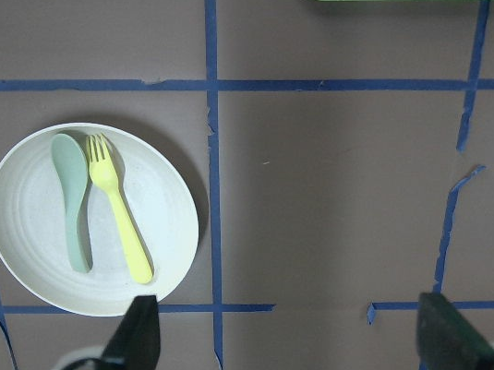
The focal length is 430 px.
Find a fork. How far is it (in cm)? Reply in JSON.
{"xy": [102, 169], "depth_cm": 39.5}
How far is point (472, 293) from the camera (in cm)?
47.2
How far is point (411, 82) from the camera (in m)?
0.395
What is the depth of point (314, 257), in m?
0.454
